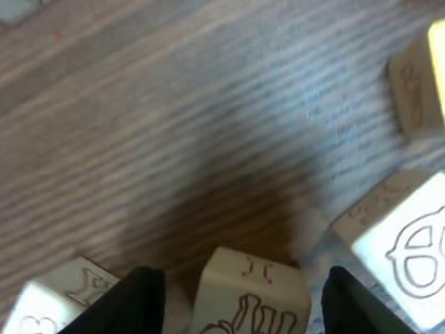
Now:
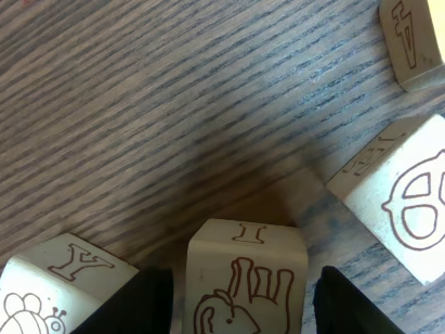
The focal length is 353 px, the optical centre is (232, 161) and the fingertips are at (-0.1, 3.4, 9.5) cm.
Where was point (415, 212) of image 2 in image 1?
[417, 261]
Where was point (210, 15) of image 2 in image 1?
[232, 60]
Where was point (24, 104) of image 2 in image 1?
[48, 131]
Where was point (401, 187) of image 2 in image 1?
[404, 237]
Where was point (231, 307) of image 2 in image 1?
out of view
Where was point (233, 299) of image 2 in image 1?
[235, 332]
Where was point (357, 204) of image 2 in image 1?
[363, 251]
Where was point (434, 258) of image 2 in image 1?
[433, 306]
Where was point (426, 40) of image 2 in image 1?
[431, 104]
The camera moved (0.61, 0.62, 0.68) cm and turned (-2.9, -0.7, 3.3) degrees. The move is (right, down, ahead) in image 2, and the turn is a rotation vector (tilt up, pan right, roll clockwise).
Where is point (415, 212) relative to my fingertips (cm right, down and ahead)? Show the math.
Same point in image 1: (417, 261)
Lens distortion: small
With the camera's turn undone = (417, 261) rotated by (2.9, 0.7, -3.3) degrees = (425, 232)
Shift in y = 232 - 212 = 20 px
Pixels from centre = 232 - 161 = 71 px
Depth = (focal length * move down - pixels from centre * move ahead) / shift = (353 * 0.62 - 71 * 0.68) / 20 = (218.86 - 48.28) / 20 = 170.58 / 20 = 8.5 cm
Right of the camera = (x - centre x) * depth / focal length = (415 - 232) * 8.5 / 353 = 4.4 cm
Down from the camera = (y - centre y) * depth / focal length = (212 - 161) * 8.5 / 353 = 1.2 cm
Offset = (right, down, depth) - fingertips = (4.4, 1.2, 8.5) - (-0.1, 3.4, 9.5) = (4.5, -2.2, -1.0) cm
Between the fingers? no
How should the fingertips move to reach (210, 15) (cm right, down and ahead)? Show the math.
Same point in image 1: (232, 60)
Lens distortion: small
With the camera's turn undone = (232, 60) rotated by (2.9, 0.7, -3.3) degrees = (230, 40)
Shift in y = 40 - 15 = 25 px
Pixels from centre = 40 - 161 = -121 px
Depth = (focal length * move down - pixels from centre * move ahead) / shift = (353 * 0.62 - (-121) * 0.68) / 25 = (218.86 - (-82.28)) / 25 = 301.14 / 25 = 12.0 cm
Right of the camera = (x - centre x) * depth / focal length = (210 - 232) * 12.0 / 353 = -0.7 cm
Down from the camera = (y - centre y) * depth / focal length = (15 - 161) * 12.0 / 353 = -5.0 cm
Offset = (right, down, depth) - fingertips = (-0.7, -5.0, 12.0) - (-0.1, 3.4, 9.5) = (-0.6, -8.4, 2.5) cm
Between the fingers? no
